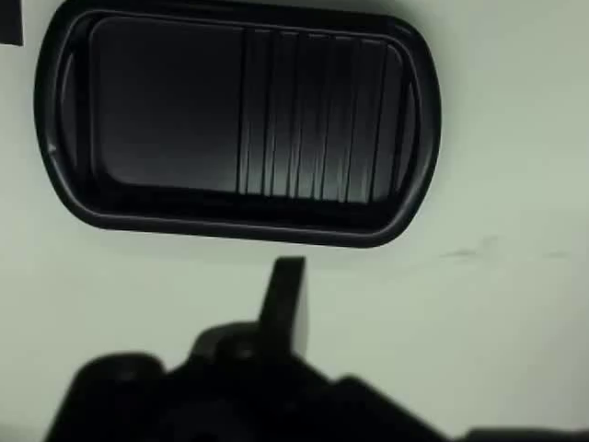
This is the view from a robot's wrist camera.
Operator: For this image, is the camera closer to the spot at pixel (1, 353) or not, when compared with the spot at pixel (540, 60)? Write 1 for yes and 0 for no.
Robot: 0
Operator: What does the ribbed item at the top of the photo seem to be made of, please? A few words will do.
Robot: Smooth, shiny plastic, it seems
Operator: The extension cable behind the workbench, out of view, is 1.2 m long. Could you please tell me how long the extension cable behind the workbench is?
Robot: 1.2 m long
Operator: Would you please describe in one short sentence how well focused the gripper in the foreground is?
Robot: The gripper in the foreground is dark and blurry.
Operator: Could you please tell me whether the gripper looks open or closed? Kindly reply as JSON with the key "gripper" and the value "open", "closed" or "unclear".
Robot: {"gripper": "closed"}
